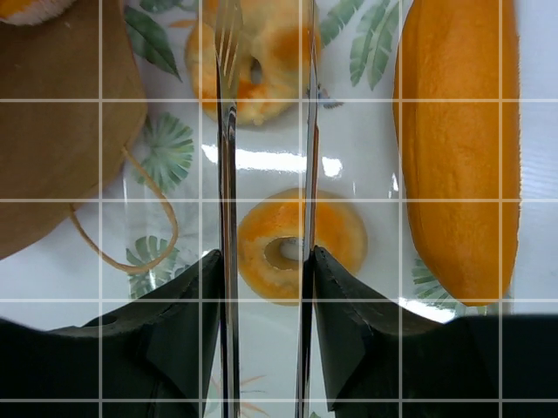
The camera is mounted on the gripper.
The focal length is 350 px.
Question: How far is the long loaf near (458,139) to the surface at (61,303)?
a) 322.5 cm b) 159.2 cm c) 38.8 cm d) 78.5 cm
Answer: c

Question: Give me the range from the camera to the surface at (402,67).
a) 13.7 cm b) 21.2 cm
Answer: b

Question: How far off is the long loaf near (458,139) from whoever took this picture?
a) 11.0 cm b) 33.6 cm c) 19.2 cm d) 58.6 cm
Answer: c

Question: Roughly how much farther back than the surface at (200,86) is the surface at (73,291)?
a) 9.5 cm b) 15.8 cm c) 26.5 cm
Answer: a

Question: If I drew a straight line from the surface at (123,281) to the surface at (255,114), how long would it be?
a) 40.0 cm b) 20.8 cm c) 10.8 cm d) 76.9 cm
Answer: b

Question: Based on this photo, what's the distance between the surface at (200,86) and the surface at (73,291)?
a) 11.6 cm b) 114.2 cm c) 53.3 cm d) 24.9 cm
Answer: d

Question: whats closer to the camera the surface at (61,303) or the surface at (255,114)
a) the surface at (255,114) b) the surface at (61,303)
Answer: a

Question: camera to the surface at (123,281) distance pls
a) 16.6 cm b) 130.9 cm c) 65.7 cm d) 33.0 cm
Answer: d

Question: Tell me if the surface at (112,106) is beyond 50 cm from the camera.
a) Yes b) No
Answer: b

